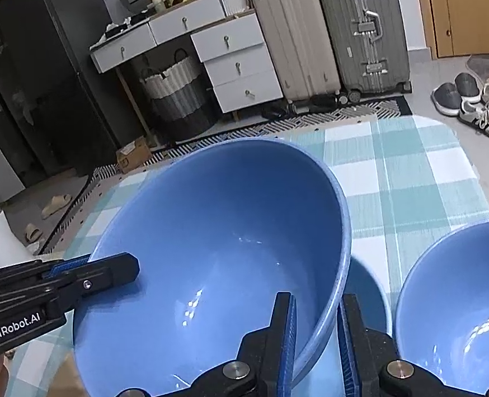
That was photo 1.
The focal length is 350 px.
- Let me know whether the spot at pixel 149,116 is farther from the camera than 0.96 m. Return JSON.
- {"estimate": true}
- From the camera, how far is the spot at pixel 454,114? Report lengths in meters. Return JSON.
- {"estimate_m": 1.38}
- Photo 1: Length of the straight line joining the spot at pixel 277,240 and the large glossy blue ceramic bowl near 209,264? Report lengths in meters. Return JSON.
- {"estimate_m": 0.05}
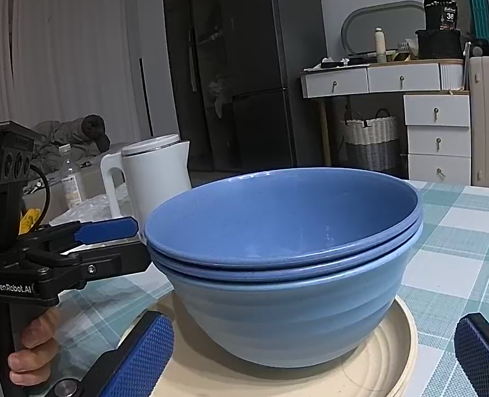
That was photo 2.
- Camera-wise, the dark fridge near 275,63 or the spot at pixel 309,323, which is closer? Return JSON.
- {"estimate": "spot at pixel 309,323"}
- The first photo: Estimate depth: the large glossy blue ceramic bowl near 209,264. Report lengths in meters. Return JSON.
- {"estimate_m": 0.23}
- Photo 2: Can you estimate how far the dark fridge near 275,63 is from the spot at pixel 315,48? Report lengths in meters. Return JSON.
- {"estimate_m": 0.42}
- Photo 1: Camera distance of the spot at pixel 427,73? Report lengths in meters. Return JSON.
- {"estimate_m": 1.84}
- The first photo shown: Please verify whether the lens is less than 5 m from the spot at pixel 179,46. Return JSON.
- {"estimate": true}
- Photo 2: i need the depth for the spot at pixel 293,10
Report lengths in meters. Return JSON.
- {"estimate_m": 2.21}
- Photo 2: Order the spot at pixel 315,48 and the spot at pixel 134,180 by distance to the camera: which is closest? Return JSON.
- {"estimate": "spot at pixel 134,180"}
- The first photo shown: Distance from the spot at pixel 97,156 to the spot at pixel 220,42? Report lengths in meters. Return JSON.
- {"estimate_m": 1.26}
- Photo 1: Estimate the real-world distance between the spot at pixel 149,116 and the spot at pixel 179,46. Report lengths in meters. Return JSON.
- {"estimate_m": 0.55}
